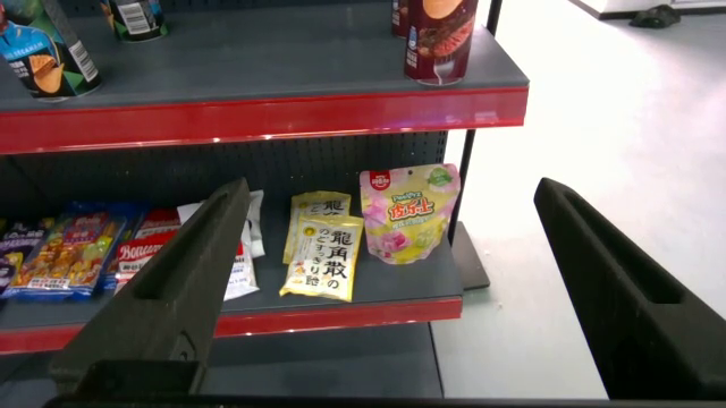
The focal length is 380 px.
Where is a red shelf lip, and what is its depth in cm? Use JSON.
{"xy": [39, 130], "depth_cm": 38.3}
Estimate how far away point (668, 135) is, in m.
2.138
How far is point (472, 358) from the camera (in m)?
1.258
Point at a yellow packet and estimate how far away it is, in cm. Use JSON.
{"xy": [321, 270], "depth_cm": 72.2}
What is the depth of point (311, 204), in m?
0.848
